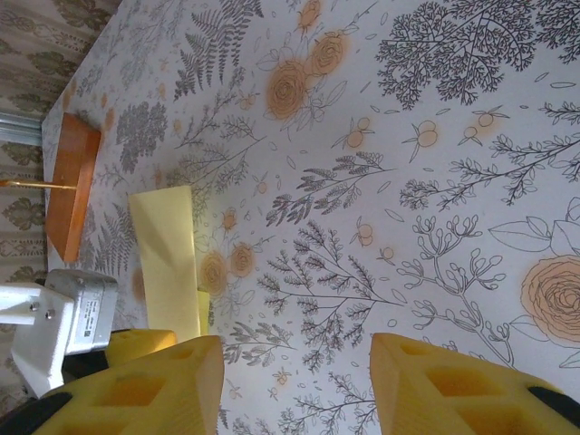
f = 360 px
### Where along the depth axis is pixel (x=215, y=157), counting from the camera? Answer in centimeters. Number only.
32.9

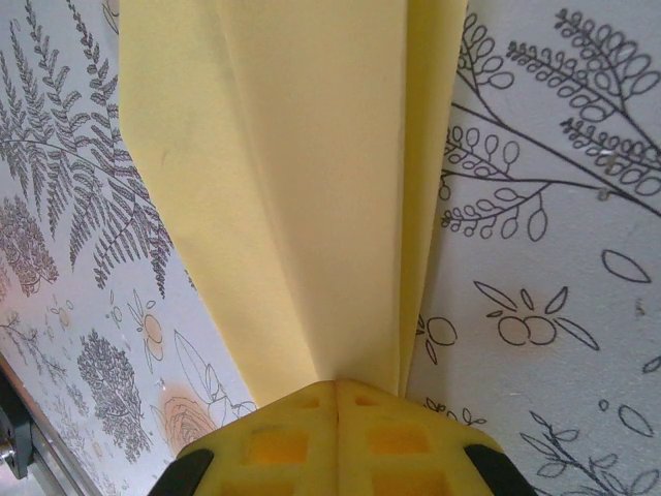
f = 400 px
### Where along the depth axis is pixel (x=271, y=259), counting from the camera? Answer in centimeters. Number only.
9.4

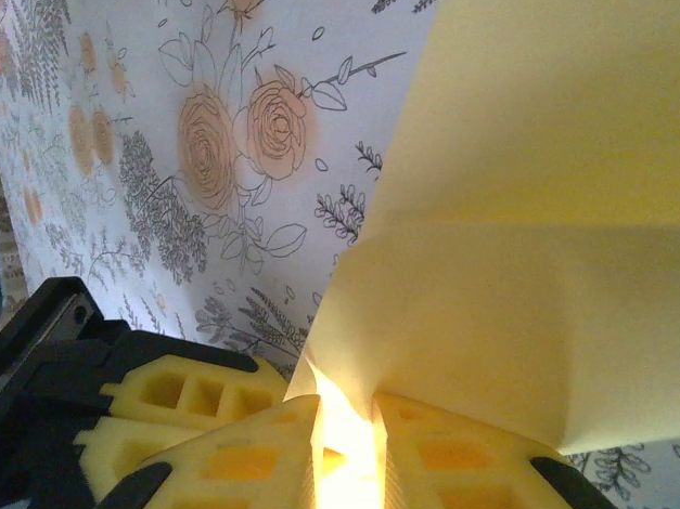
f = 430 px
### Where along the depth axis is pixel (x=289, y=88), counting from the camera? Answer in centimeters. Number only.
10.8

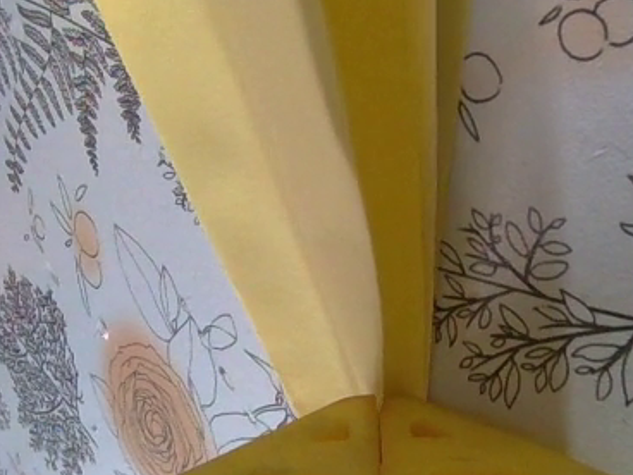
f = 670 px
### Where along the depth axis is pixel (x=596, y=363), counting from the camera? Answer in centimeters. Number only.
7.2

